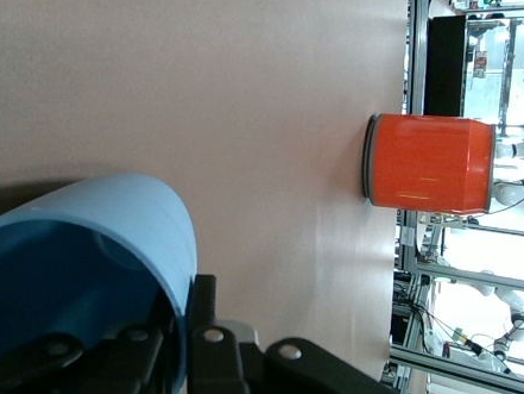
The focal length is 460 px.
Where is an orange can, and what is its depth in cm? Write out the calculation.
Position in the image: (424, 162)
Edges: (423, 210), (431, 115)
Apparent size = sqrt((431 - 423)^2 + (210 - 115)^2) = 95 px
Physical size: about 16.5 cm
Distance = focal length * physical size / apparent size = 460 * 16.5 / 95 = 79.9 cm
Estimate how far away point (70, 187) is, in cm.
16.7
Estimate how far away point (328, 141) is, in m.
0.621
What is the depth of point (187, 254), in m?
0.165
